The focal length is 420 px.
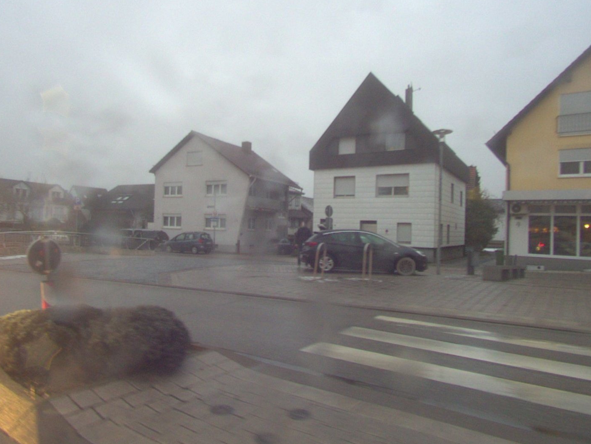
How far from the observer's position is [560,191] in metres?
22.4

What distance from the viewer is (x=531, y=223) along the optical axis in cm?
2417

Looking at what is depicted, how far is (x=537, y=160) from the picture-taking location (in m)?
24.0

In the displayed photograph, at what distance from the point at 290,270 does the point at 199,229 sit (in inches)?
888

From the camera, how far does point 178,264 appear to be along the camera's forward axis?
1611 cm

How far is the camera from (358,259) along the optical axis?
14.1m

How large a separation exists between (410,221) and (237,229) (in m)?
13.3

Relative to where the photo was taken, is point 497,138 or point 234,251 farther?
point 234,251

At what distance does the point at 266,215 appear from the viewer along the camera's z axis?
3888cm

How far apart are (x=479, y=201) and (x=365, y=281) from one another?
39.5 meters

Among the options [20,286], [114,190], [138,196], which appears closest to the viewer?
[20,286]

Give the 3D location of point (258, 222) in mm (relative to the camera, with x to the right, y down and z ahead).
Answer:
(-3337, 42, 37530)

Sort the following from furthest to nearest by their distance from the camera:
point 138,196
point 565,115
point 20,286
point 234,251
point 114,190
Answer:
point 114,190 > point 138,196 > point 234,251 > point 565,115 > point 20,286

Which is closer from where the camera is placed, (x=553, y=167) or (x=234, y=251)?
(x=553, y=167)

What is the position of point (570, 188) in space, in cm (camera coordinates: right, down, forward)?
(1392, -168, 2324)

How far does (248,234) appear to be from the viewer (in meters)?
35.9

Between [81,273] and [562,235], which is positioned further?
[562,235]

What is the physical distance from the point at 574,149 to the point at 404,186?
30.2ft

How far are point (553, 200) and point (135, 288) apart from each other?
69.1ft

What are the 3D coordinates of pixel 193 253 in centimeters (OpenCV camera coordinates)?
(-771, 232, 3107)

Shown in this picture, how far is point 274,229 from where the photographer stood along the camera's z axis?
133 feet

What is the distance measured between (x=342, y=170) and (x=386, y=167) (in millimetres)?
3207

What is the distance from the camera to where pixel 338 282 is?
1145 centimetres
